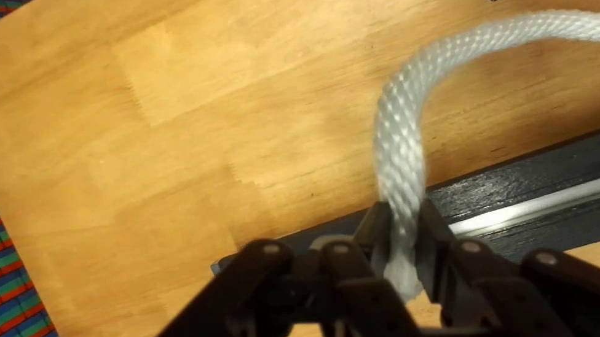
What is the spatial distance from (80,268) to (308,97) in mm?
304

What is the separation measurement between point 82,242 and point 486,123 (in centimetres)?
40.1

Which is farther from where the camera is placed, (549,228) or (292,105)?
(292,105)

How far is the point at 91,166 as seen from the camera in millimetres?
445

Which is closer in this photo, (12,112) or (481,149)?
(481,149)

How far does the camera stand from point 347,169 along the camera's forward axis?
37.4cm

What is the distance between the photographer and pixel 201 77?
0.394 metres

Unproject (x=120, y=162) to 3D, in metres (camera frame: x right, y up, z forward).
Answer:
(-0.170, 0.006, 0.435)

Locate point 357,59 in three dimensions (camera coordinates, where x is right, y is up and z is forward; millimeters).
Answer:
(45, 85, 354)

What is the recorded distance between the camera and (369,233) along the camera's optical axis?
0.449ft

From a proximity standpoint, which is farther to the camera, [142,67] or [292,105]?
[142,67]

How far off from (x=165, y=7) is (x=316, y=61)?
0.138 m

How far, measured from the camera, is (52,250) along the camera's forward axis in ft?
1.579

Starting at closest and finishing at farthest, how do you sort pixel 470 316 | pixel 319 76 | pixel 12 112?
pixel 470 316 → pixel 319 76 → pixel 12 112

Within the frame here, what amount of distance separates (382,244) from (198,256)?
1.098 ft

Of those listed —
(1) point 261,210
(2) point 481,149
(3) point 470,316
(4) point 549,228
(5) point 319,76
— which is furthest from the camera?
(1) point 261,210

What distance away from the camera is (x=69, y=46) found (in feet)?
1.392

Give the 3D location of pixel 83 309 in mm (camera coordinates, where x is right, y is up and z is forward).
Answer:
(-231, -151, 488)

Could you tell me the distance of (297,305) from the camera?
10.8 cm

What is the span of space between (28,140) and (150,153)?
136 mm

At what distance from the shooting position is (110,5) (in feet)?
1.325

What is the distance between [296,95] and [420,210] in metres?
0.234

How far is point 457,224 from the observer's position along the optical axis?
303mm
